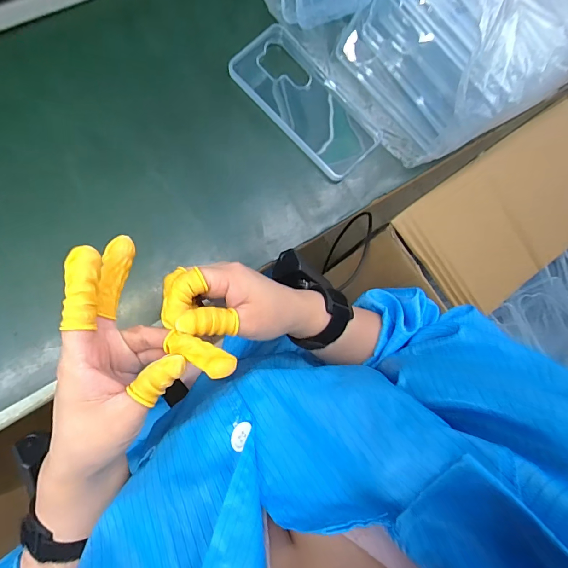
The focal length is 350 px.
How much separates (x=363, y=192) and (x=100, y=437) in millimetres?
329

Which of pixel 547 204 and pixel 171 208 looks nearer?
pixel 171 208

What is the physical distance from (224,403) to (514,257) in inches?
18.83

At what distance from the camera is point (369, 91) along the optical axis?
397 mm

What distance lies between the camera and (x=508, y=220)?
0.53m

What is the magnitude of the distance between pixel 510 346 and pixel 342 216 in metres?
0.20

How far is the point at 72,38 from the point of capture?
0.35 m

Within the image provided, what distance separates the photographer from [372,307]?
0.36 meters

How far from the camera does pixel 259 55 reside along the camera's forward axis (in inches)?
15.14

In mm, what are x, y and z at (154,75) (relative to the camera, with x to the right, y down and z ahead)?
(-135, -216, 361)

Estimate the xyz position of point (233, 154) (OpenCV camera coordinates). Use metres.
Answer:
(-0.053, -0.136, 0.364)

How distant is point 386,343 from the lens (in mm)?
326

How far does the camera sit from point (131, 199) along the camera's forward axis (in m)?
0.35

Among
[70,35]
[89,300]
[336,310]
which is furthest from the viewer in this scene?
[70,35]

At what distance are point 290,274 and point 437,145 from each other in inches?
8.47

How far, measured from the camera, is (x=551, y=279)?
0.52m

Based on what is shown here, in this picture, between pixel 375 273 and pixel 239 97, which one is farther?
pixel 375 273

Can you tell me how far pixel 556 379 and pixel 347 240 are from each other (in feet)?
1.29

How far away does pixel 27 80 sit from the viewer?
339mm

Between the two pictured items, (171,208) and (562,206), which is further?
(562,206)

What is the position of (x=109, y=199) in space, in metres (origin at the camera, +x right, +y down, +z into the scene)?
(-0.174, -0.084, 0.347)

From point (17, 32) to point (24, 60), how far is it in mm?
35

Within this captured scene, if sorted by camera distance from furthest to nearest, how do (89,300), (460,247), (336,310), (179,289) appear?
(460,247) > (336,310) > (179,289) > (89,300)
